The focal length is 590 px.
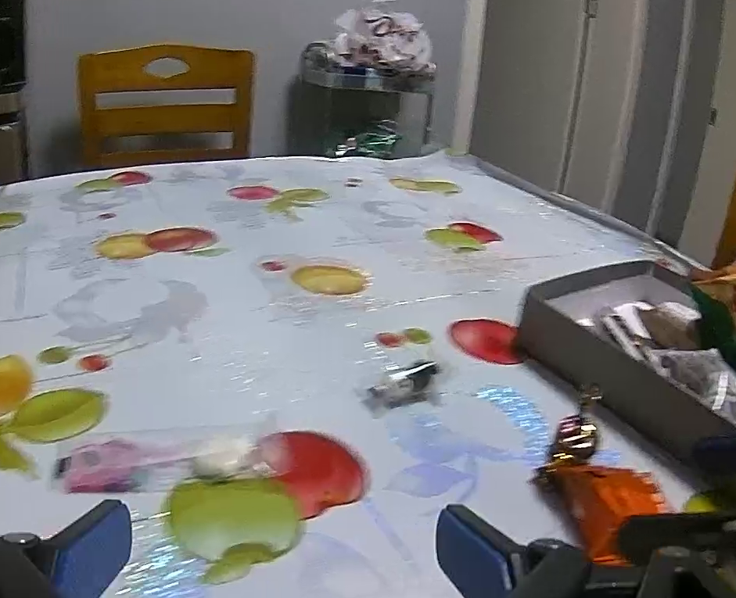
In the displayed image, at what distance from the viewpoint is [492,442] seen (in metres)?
0.274

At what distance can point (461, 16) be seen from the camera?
5.610 feet

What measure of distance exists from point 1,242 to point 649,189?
2717 millimetres

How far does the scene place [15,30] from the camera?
1.075 meters

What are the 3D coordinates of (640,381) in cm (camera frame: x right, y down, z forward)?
(15.0, 4.0, 29.1)

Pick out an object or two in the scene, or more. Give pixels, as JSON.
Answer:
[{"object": "clear pink-and-white snack packet", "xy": [158, 463]}, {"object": "glass stand", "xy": [367, 101]}]

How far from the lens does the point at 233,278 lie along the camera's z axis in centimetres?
40.5

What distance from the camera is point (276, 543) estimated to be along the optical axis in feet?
0.658

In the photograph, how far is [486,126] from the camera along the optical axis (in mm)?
2823

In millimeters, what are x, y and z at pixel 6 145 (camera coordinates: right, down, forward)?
(-680, -321, 942)

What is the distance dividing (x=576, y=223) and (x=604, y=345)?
1.103ft

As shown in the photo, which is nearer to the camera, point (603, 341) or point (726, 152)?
point (603, 341)

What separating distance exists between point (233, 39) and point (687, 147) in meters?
2.545

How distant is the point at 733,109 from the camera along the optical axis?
2772 mm

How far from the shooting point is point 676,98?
233.4 centimetres

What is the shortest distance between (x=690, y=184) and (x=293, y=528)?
3.436 meters

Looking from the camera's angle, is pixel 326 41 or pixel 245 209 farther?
pixel 326 41

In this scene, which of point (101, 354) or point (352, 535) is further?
point (101, 354)
